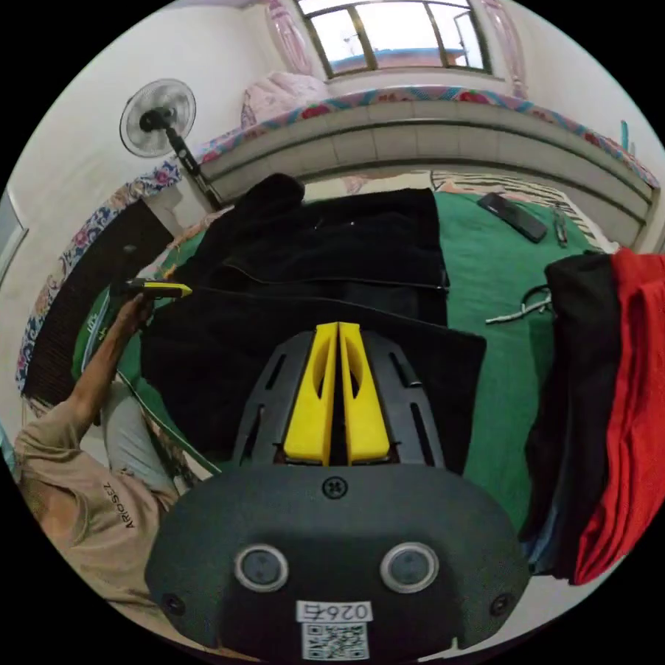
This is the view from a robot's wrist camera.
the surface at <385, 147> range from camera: 1.02 metres
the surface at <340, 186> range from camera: 0.80 metres
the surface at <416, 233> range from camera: 0.45 metres
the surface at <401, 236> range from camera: 0.46 metres
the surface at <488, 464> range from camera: 0.22 metres
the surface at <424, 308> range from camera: 0.36 metres
